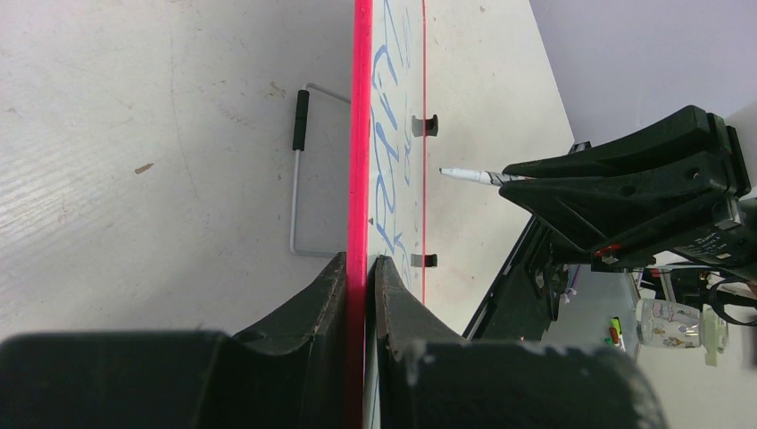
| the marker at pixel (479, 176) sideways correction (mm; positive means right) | +79 |
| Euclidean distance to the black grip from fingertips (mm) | 238 |
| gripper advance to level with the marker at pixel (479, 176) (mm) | 122 |
